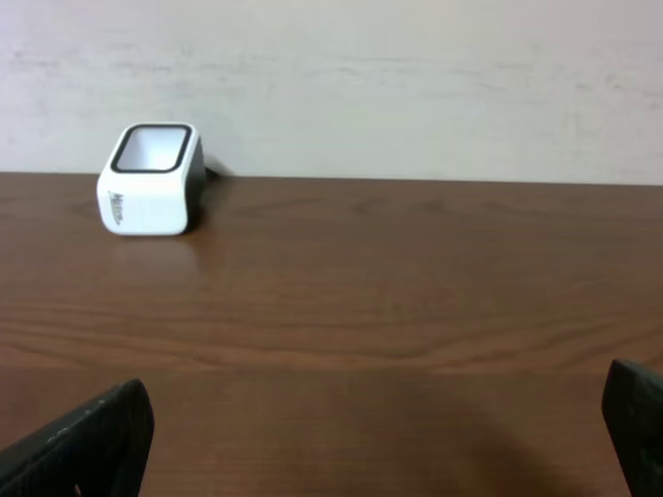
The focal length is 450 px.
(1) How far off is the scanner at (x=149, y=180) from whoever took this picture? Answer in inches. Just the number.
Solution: 17.5
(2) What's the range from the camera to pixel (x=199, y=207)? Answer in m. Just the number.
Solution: 0.523
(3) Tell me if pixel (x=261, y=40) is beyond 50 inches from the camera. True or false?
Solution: False.
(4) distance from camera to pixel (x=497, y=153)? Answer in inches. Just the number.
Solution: 21.2
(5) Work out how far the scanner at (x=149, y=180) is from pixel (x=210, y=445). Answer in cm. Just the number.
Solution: 27.4
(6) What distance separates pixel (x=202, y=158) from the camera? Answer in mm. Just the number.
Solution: 525
